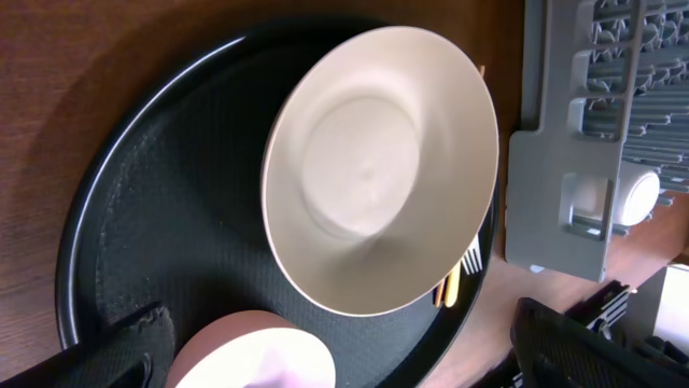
The axial distance from the jaws to the tray at 164,244 is 116mm.
Seen from the wrist camera, the tray at 164,244 is offset from the fingertips by 116mm to the left.
